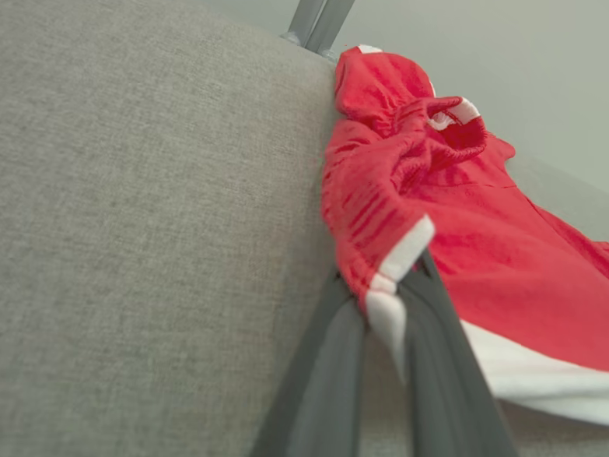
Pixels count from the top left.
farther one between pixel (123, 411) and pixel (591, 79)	pixel (591, 79)
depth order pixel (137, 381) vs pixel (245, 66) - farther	pixel (245, 66)
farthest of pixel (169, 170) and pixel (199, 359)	pixel (169, 170)
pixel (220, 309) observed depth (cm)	14
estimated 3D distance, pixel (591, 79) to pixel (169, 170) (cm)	82
